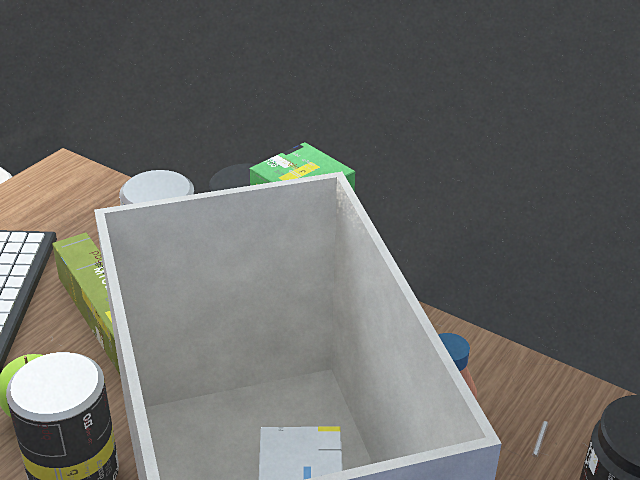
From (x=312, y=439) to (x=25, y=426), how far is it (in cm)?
21.8

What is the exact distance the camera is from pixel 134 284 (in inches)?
30.61

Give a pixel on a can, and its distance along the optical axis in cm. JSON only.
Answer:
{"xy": [63, 419], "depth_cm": 71.4}

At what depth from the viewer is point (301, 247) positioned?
0.806 metres

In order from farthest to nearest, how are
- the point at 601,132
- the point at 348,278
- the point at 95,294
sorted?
1. the point at 601,132
2. the point at 95,294
3. the point at 348,278

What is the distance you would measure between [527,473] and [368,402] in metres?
0.151

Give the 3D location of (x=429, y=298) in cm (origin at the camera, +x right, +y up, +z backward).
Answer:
(25.2, -13.5, -219.6)

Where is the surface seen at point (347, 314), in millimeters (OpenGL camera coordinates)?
(23, -63, -813)

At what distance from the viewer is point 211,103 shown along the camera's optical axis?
2916 millimetres

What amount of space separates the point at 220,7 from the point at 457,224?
59.65 inches

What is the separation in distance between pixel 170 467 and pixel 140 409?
0.257 m

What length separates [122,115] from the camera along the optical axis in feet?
9.351

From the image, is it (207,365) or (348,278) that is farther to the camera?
(207,365)

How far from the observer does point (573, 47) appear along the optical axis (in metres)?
3.265

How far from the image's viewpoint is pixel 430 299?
2.193 m

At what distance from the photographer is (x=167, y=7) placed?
3.486 metres

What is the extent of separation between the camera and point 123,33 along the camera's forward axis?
10.841 feet

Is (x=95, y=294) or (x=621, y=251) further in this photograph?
(x=621, y=251)
